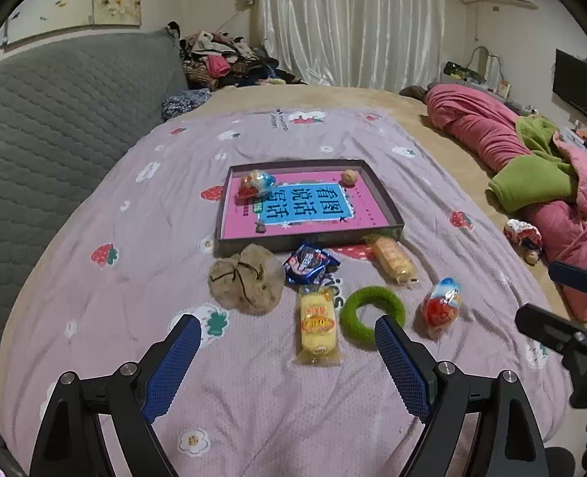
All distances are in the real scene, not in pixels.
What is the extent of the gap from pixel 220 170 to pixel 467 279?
55.5cm

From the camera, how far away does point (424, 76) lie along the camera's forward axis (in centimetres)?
225.1

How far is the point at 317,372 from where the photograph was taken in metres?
0.236

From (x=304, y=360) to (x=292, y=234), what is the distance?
0.603 ft

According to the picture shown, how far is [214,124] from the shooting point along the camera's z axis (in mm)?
791

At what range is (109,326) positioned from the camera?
0.261m

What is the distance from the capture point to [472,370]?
0.216m

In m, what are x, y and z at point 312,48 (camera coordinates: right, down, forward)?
(0.202, -1.945, 1.940)

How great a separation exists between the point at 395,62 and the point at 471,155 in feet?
7.593

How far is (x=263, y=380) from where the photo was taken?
231mm

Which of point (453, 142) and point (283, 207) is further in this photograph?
point (453, 142)

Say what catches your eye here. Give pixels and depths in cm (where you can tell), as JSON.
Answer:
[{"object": "tan pouch", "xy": [248, 278], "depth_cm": 29.2}, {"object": "walnut", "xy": [349, 177], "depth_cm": 48.9}, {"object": "foil egg snack", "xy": [441, 308], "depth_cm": 24.2}, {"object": "grey quilted headboard", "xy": [56, 130]}, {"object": "green ring", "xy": [373, 310]}, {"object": "small knitted toy", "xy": [526, 237]}]

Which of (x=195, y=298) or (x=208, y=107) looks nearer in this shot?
(x=195, y=298)

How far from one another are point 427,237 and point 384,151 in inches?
13.05

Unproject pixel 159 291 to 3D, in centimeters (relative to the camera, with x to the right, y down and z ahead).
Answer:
(-19.4, 7.5, 31.1)

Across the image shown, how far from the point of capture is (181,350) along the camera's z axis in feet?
0.289

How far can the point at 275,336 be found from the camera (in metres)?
0.272

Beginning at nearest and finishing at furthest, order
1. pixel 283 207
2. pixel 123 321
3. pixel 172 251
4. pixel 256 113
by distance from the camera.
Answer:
pixel 123 321, pixel 172 251, pixel 283 207, pixel 256 113
